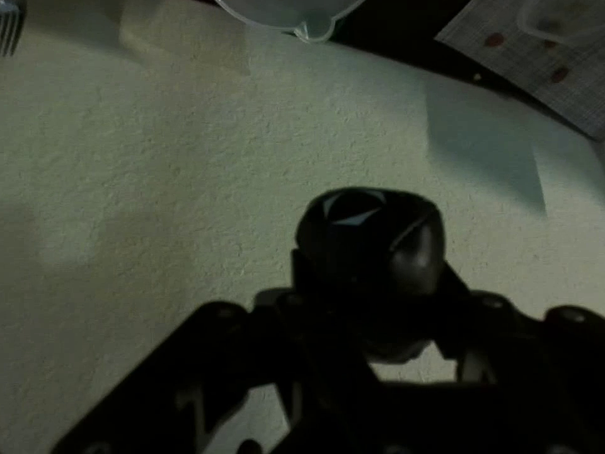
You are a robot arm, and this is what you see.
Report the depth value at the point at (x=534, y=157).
53.8 cm.
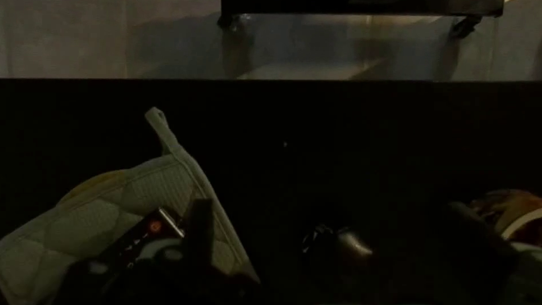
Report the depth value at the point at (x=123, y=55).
108.0 cm.
